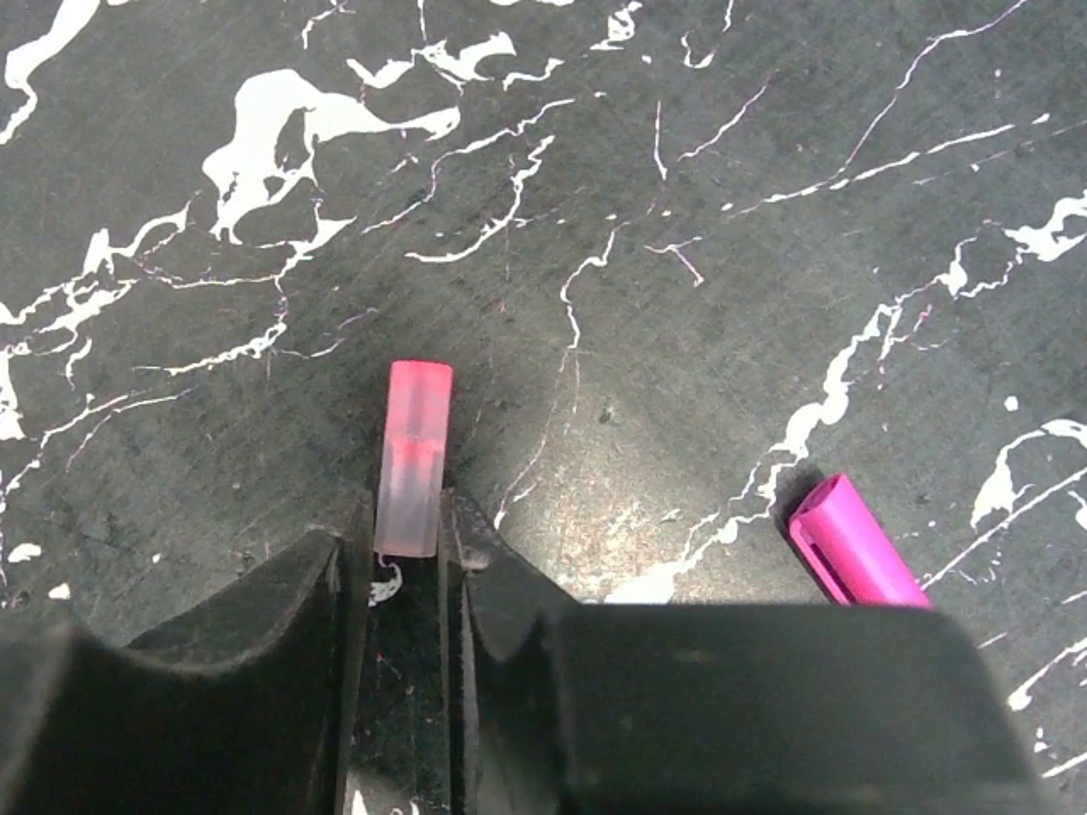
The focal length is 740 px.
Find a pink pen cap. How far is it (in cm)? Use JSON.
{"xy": [844, 547], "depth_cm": 14.0}
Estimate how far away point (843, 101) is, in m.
0.156
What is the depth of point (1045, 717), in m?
0.146
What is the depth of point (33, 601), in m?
0.158
